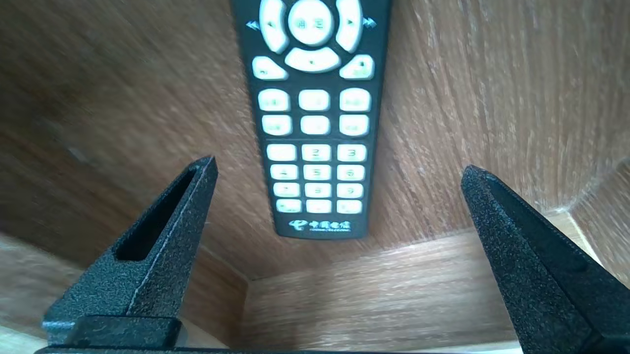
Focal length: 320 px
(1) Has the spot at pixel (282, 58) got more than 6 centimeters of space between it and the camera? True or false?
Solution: true
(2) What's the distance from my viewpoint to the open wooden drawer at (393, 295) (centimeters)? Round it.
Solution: Looks like 20 centimeters.
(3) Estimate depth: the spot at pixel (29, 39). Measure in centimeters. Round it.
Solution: The camera is 12 centimeters from the spot at pixel (29, 39).
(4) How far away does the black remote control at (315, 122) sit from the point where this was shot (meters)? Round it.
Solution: 0.13 meters or so.
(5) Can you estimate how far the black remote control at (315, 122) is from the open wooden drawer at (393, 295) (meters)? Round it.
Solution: Around 0.13 meters, point to point.
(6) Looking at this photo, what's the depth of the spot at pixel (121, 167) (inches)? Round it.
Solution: Estimated at 7 inches.
